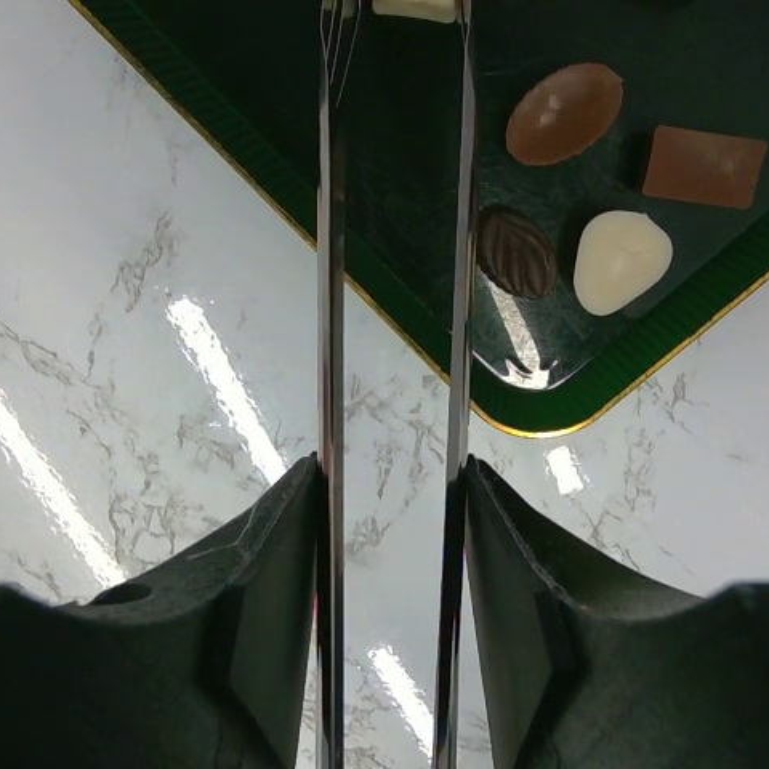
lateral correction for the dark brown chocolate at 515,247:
right
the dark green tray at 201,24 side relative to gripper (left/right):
left
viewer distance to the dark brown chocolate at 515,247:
20.7 cm
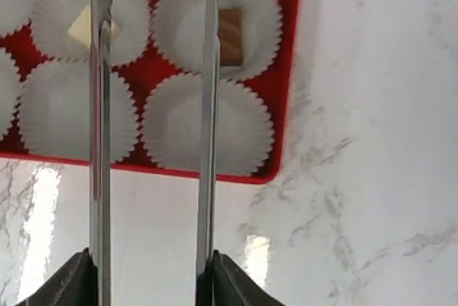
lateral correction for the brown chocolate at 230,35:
right
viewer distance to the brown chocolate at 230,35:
31.9 cm
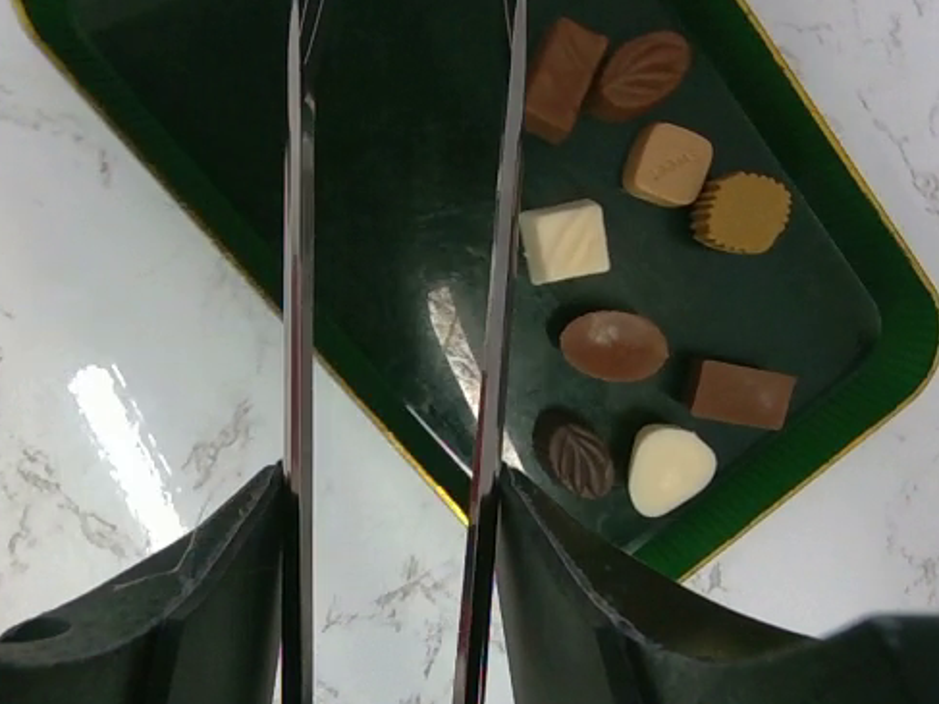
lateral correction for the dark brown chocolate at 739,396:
right
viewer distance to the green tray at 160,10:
25.1 cm
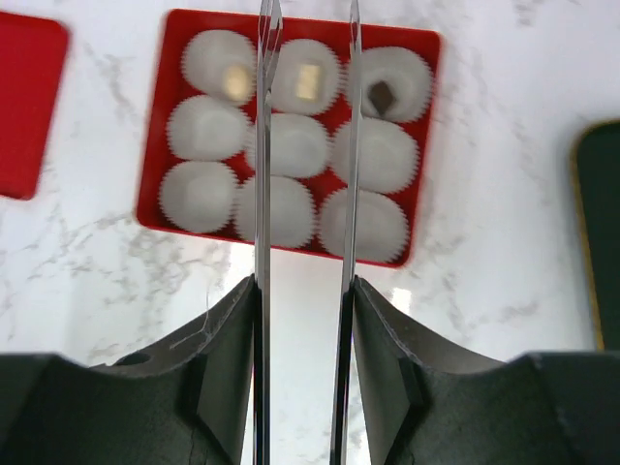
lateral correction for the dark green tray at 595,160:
right
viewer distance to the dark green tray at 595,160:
34.8 cm
